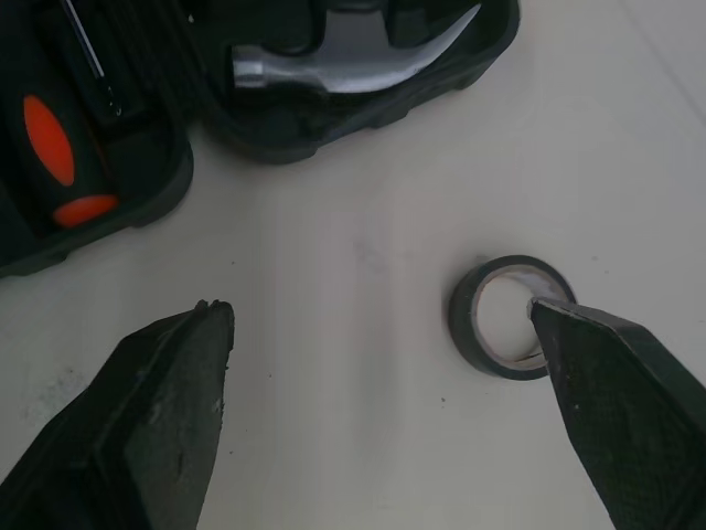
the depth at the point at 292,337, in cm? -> ~17.5cm.
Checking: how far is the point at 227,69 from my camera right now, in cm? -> ~17.0cm.
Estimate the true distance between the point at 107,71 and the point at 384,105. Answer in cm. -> ~10.9cm.
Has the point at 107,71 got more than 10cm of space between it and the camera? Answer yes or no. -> Yes.
